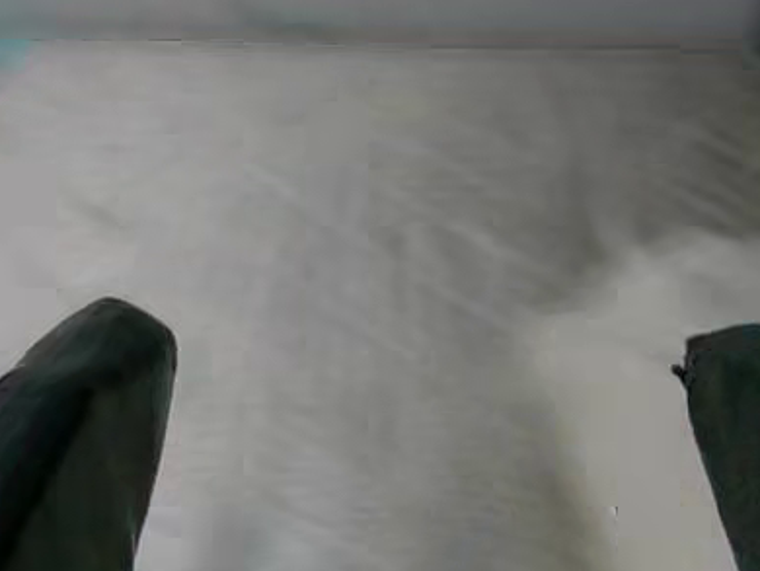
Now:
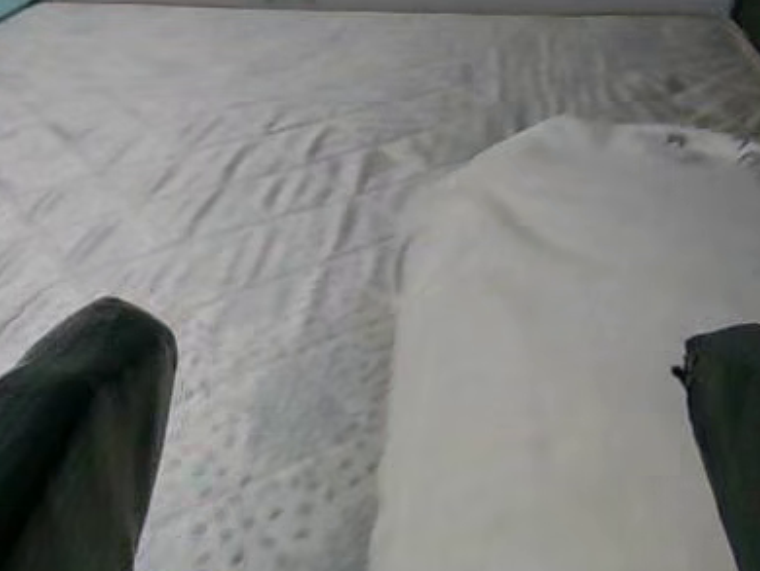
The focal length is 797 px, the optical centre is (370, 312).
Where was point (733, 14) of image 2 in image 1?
out of view
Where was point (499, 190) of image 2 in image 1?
hidden
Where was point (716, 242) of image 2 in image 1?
out of view
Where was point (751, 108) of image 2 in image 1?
out of view
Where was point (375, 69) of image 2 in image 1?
[416, 124]
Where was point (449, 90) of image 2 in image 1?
[502, 150]
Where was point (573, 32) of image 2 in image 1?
[609, 76]
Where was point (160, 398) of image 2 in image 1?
on the gripper
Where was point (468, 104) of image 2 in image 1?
[527, 166]
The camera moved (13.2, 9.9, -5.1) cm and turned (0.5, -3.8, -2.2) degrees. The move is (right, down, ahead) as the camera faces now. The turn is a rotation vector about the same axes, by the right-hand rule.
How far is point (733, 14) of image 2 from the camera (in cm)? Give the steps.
In image 1: out of view, so can't triangulate
Estimated depth ≈ 117.2 cm
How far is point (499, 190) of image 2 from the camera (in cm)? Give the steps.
In image 1: hidden, so can't triangulate
Estimated depth ≈ 49.5 cm
